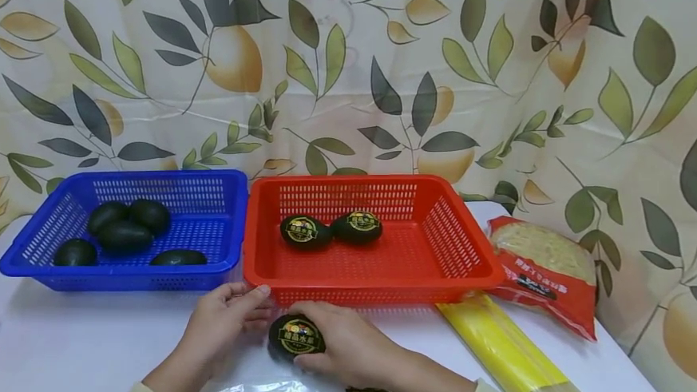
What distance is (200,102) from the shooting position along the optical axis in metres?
0.596

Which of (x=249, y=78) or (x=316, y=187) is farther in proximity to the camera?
(x=316, y=187)

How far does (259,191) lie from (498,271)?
1.234ft

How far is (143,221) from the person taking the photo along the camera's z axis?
2.042 feet

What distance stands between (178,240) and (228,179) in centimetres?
15.8

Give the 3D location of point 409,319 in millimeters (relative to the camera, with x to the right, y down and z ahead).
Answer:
(88, 207, 613)

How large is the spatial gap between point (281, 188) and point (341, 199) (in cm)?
11.9

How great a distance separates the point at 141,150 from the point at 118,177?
10.0 centimetres

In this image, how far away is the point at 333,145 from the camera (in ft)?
2.298

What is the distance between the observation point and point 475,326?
0.565 metres

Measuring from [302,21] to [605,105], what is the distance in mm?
434

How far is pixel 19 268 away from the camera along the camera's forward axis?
48.8 centimetres

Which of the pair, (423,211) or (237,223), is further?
(423,211)

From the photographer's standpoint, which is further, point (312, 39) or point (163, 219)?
point (163, 219)

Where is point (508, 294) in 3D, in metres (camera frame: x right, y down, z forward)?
(0.228, 0.159, 0.623)

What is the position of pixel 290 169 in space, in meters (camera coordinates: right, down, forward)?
(-0.110, -0.056, 0.728)

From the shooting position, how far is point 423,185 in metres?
0.725

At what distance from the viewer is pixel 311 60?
59.2cm

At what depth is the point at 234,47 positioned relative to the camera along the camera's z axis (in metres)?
0.548

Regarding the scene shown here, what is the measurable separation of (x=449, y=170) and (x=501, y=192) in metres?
0.157

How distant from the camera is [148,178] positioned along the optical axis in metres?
0.698
